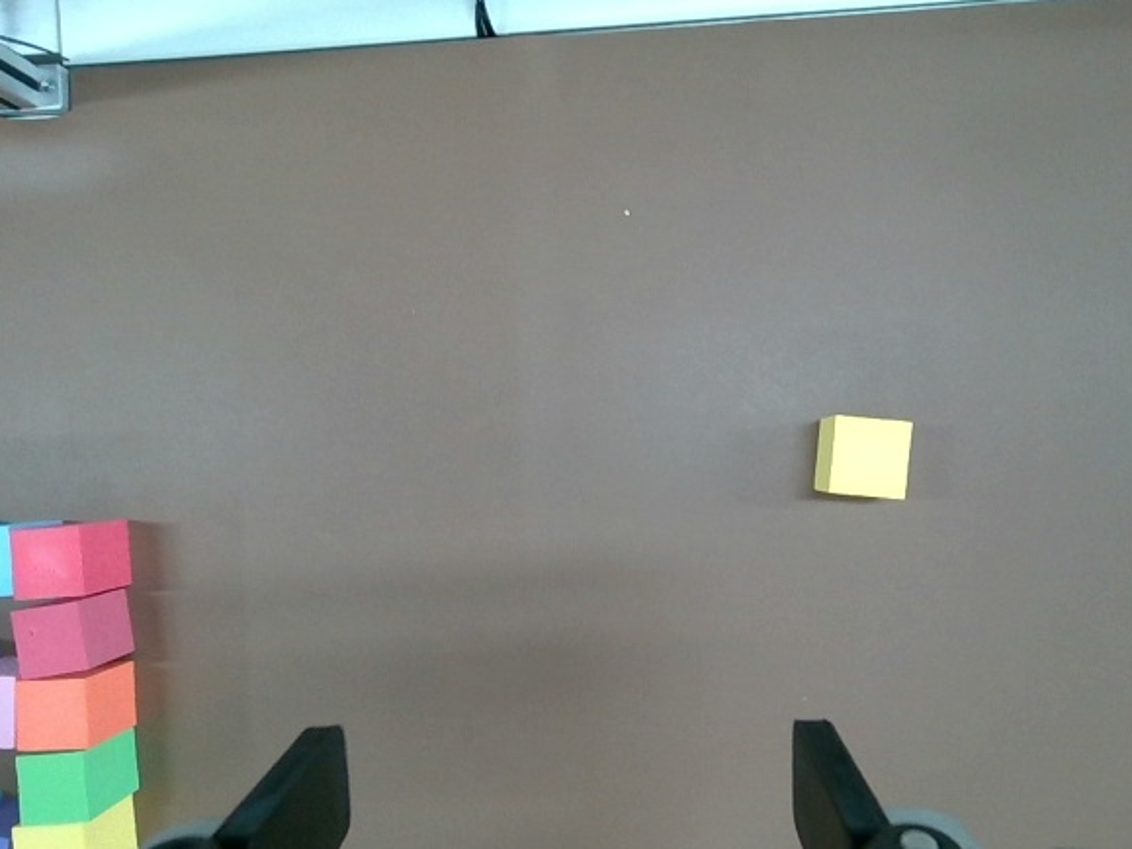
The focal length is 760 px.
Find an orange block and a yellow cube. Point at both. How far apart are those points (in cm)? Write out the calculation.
Orange block: pixel (65, 713), depth ~ 63.2 cm
Yellow cube: pixel (865, 452), depth ~ 59.8 cm
Difference in the image plane ~ 69.7 cm
Depth difference = 63.2 - 59.8 = 3.4 cm
Straight-line distance = sqrt(difference in the image plane**2 + depth difference**2) = sqrt(69.7**2 + 3.4**2) = 69.8 cm
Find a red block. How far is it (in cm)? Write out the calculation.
Pixel: (71, 560)
Edge pixels: (68, 525), (73, 596)
Size in the image = sqrt((73 - 68)**2 + (596 - 525)**2) = 71 px
Physical size ~ 5.9 cm
Distance = focal length * physical size / size in the image = 760 * 5.9 / 71 = 63.2 cm
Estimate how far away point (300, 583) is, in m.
0.68
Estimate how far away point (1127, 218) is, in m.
0.64
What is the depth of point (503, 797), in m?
0.68
